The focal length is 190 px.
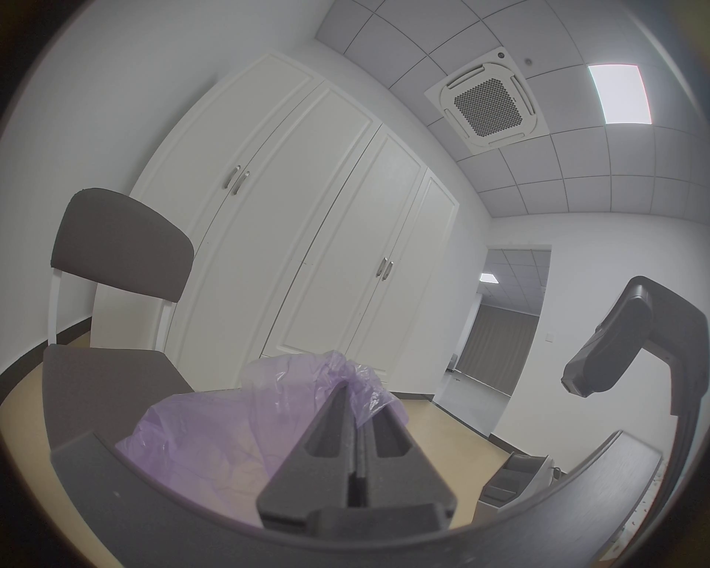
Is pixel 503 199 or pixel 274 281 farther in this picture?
pixel 503 199

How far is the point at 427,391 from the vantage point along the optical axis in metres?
2.288

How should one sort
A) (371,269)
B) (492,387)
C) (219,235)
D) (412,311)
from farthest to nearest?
(492,387), (412,311), (371,269), (219,235)

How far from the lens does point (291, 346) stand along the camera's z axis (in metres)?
0.821

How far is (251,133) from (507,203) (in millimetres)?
3057

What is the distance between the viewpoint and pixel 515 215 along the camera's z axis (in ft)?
7.281

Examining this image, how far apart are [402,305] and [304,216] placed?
0.717 meters

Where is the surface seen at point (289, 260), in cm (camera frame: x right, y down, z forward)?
(-27.0, -10.1, 77.2)

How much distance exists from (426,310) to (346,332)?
1324 mm

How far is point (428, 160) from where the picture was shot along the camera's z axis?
1787mm

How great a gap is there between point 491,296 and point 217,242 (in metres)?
6.727

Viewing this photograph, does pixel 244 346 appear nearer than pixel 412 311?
Yes

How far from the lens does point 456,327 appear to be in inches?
93.82

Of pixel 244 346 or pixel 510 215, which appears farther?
pixel 510 215

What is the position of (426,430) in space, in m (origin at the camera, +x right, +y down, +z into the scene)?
(0.679, 1.369, 1.457)

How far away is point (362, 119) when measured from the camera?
2.696 ft

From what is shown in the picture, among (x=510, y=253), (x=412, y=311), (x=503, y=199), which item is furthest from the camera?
(x=510, y=253)

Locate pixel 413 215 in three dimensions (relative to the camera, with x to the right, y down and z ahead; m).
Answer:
(0.348, -0.408, 1.056)

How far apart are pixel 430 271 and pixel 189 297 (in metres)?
1.269

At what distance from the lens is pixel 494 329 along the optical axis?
15.621ft

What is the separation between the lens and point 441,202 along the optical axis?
1.157 meters

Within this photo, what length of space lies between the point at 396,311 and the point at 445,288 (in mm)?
1346

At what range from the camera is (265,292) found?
29.18 inches
